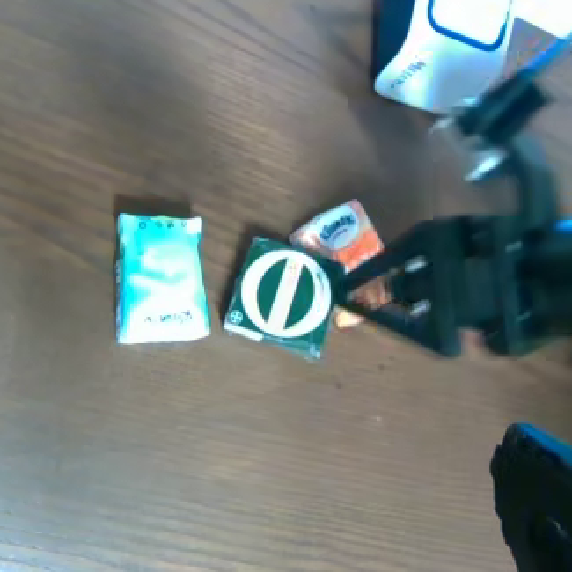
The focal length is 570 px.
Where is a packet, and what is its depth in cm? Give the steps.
Location: (162, 298)
Edges: (163, 217), (163, 340)
Span in pixels = 340 - 217 = 123 px
True span ~ 7.3 cm
Depth = focal length * true span / span in pixels = 570 * 7.3 / 123 = 33.8 cm
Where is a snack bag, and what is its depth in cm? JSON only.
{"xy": [338, 236], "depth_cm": 39.1}
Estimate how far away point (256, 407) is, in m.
0.371
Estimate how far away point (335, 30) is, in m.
0.467
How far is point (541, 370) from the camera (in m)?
0.462
